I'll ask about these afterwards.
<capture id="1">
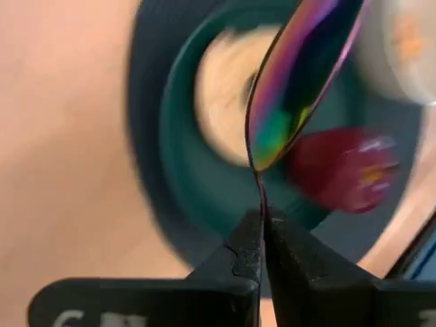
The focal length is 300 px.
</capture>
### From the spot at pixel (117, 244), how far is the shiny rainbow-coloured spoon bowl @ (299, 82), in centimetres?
About 19.1 cm.

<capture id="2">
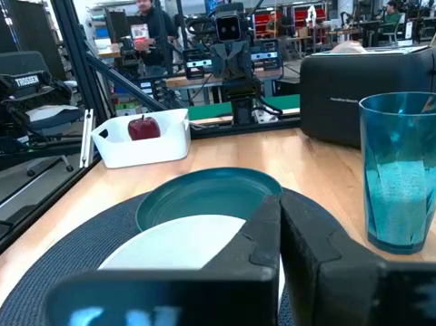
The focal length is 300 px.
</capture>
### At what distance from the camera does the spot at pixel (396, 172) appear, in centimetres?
About 26.2 cm.

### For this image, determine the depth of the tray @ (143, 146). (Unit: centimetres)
About 64.6 cm.

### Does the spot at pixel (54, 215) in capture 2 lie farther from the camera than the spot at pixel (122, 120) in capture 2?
No.

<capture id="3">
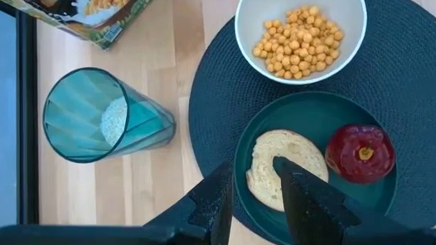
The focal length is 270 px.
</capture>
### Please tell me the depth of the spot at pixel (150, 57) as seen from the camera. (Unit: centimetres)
About 42.2 cm.

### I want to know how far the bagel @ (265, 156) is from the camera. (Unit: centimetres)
About 34.9 cm.

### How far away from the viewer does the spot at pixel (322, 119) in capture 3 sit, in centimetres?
About 34.8 cm.

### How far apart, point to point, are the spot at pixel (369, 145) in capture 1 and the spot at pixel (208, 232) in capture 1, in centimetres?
About 14.5 cm.

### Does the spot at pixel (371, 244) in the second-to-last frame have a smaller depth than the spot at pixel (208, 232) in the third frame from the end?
No.

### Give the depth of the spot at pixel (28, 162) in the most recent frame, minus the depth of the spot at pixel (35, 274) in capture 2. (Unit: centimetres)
6.9 cm.

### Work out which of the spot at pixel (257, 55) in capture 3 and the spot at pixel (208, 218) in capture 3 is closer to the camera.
The spot at pixel (208, 218) in capture 3.

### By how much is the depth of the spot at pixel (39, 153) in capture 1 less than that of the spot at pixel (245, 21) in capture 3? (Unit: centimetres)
13.7 cm.

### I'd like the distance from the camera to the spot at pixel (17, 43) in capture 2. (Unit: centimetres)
About 342.8 cm.

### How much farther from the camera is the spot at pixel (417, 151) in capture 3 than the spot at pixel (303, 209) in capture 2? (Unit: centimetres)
24.2 cm.

